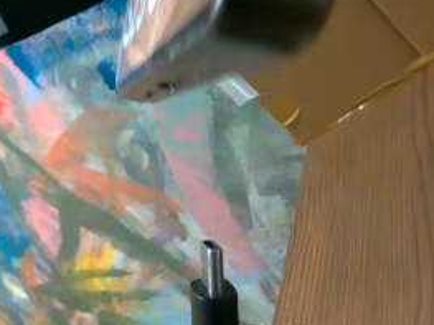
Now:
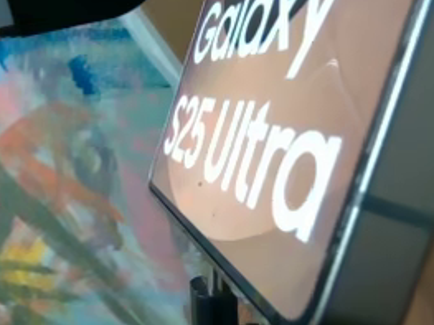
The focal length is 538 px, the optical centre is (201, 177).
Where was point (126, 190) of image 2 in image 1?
[179, 180]
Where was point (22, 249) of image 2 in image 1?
[94, 257]
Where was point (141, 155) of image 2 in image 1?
[185, 142]
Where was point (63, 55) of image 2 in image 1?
[89, 61]
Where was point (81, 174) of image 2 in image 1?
[133, 172]
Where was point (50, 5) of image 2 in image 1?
moved
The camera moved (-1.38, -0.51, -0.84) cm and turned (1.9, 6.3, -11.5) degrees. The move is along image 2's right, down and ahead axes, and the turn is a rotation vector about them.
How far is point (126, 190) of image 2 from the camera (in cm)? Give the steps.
Same point in image 1: (179, 180)
Lens distortion: small
With the camera's turn undone = (179, 180) rotated by (-1.9, -6.3, 11.5) degrees = (118, 187)
Parallax in x = 118 - 126 = -8 px, too small to triangulate
Depth by eye ≈ 95.6 cm
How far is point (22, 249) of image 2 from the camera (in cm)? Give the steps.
Same point in image 1: (94, 257)
Lens distortion: small
With the camera's turn undone = (94, 257) rotated by (-1.9, -6.3, 11.5) degrees = (14, 248)
Parallax in x = 14 - 22 = -8 px, too small to triangulate
Depth by eye ≈ 116.2 cm
